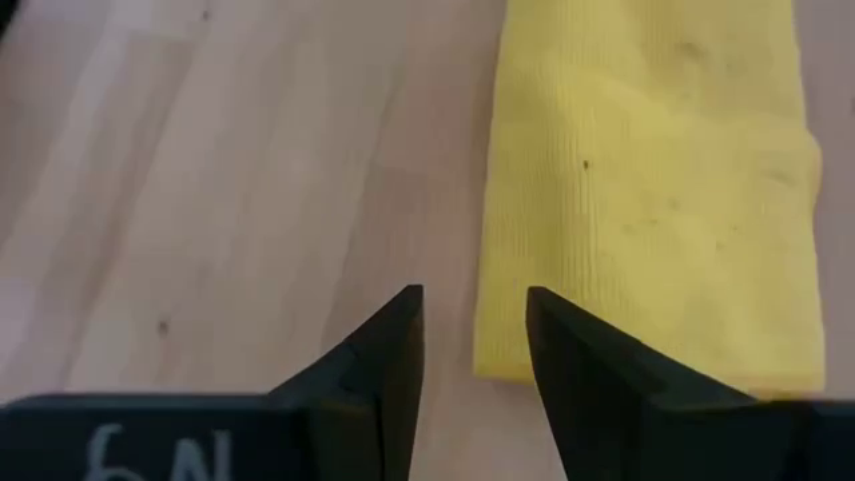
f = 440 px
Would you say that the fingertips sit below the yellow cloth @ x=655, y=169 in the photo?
Yes
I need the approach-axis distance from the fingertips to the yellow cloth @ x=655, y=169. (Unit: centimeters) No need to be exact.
5 centimetres
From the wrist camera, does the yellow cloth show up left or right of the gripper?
Right
